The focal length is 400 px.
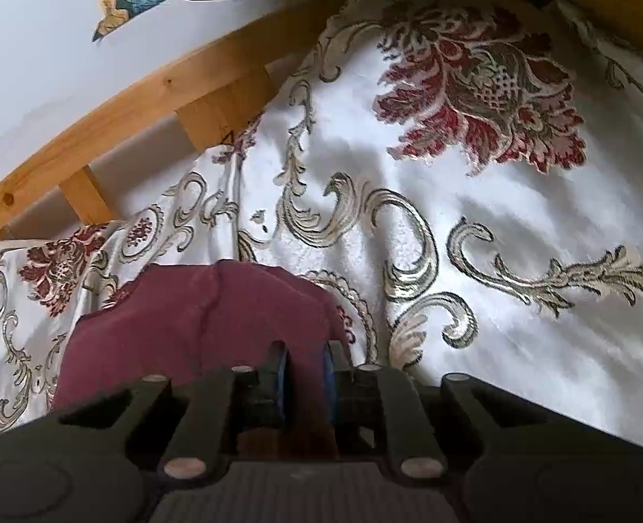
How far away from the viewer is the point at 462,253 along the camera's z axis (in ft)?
0.65

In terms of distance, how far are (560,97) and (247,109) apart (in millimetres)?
343

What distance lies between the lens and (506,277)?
181 millimetres

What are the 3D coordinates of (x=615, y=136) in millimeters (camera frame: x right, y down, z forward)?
(180, -75, 189)

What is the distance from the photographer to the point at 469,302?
0.598 feet

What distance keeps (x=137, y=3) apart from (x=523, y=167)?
0.49 m

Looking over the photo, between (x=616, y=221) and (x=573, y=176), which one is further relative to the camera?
(x=573, y=176)

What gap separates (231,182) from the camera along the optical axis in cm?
35.7

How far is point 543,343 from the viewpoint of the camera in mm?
153

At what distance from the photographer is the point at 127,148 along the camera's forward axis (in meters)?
0.45

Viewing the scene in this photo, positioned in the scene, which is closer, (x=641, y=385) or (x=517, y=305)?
(x=641, y=385)

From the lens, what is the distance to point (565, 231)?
0.18m

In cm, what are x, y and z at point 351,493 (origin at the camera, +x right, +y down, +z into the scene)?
(0.5, 3.4, 5.2)

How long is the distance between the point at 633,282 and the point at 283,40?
16.34 inches

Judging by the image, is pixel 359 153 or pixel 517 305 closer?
pixel 517 305

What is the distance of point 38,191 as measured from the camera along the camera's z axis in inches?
16.93

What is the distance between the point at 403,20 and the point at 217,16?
0.28 meters

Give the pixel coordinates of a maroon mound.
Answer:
(191, 321)
